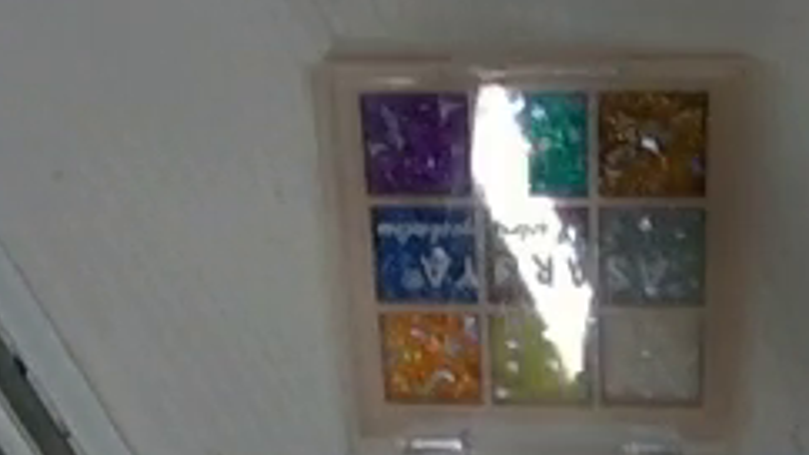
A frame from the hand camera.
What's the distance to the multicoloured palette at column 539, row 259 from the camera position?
about 22.3 cm
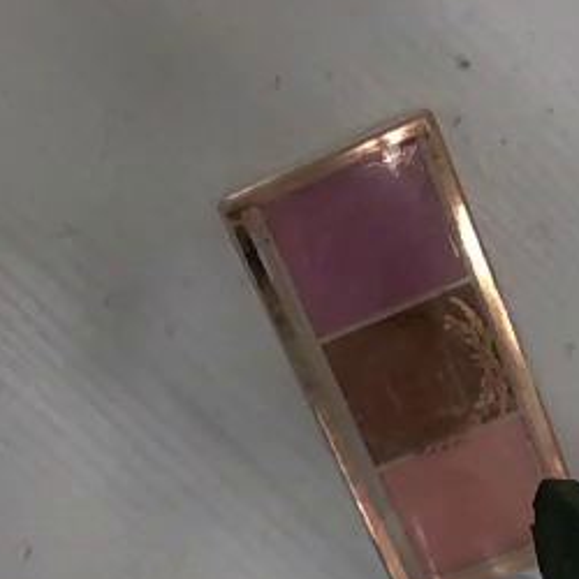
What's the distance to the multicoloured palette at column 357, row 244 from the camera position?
about 19.1 cm
